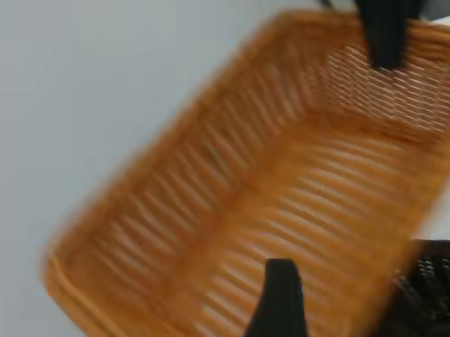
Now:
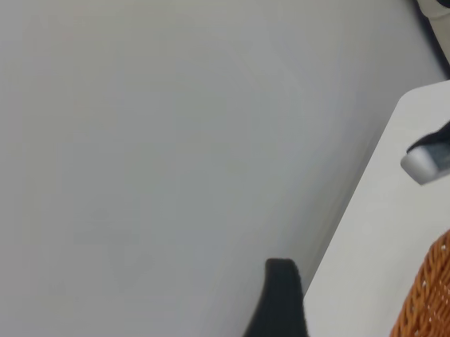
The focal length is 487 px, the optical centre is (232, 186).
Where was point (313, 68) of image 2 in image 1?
[207, 35]
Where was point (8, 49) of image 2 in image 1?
out of view
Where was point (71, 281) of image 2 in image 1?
out of view
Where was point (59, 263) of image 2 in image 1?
out of view
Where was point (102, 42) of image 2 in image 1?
out of view
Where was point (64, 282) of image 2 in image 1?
out of view
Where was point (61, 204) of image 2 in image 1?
out of view
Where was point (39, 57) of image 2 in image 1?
out of view
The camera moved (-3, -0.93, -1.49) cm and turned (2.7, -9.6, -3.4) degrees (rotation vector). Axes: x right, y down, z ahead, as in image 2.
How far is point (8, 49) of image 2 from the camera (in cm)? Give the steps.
Same point in image 1: out of view, so can't triangulate
Depth by eye ≈ 52.2 cm
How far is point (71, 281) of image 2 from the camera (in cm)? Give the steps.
Same point in image 1: out of view, so can't triangulate
Depth by eye ≈ 56.3 cm
